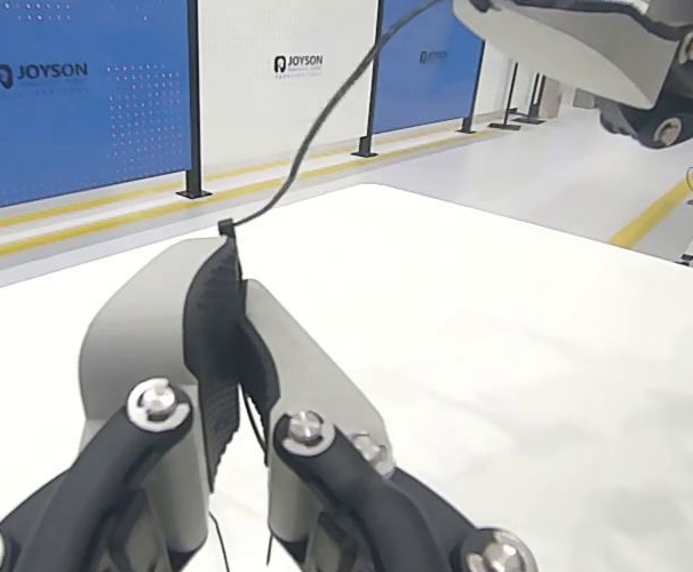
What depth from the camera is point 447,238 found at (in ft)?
1.995

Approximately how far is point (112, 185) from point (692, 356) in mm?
2668

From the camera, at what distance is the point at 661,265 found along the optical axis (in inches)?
22.58

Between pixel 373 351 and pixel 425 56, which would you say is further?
pixel 425 56

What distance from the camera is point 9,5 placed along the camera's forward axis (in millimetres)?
1782

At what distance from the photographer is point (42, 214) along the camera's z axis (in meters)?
2.383

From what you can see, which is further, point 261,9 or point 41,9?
point 261,9

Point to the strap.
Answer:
[323, 114]

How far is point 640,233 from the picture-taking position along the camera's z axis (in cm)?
273.4

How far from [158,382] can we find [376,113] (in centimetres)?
387.4

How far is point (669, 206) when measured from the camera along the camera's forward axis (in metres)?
3.083

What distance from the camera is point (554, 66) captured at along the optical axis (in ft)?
0.480

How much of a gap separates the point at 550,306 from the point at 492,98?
463.4 centimetres

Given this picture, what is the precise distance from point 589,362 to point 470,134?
4354 millimetres

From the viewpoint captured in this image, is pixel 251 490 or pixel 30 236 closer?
pixel 251 490

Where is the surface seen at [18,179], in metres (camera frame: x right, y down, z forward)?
(-1.333, -0.447, 2.025)

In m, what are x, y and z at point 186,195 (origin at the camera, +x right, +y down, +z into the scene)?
(-0.819, -0.479, 2.767)

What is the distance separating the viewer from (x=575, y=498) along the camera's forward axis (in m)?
0.297
